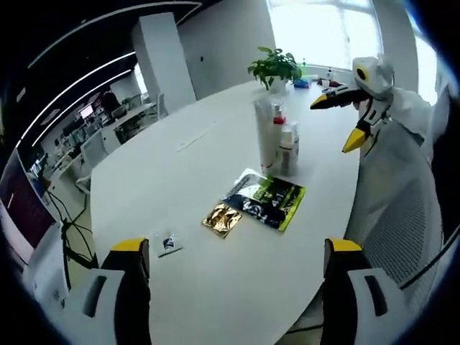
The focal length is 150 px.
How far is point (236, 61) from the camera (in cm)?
237.8
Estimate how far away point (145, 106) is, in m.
2.222
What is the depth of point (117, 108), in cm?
240.1
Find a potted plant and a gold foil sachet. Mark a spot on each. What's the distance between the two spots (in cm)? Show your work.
Potted plant: at (278, 68), depth ≈ 81.4 cm
Gold foil sachet: at (223, 218), depth ≈ 30.1 cm
Offset in the image plane ≈ 85.4 cm
Depth offset = 81.4 - 30.1 = 51.3 cm
Straight-line distance = √(offset in the image plane² + depth offset²) = √(85.4² + 51.3²) = 99.6 cm
